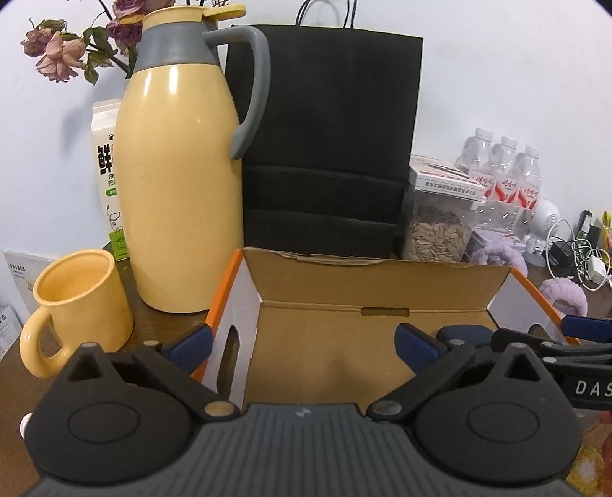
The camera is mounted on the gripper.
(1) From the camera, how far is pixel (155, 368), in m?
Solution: 0.074 m
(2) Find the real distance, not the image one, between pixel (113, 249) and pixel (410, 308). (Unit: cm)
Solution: 41.3 cm
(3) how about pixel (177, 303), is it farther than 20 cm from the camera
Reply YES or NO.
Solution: YES
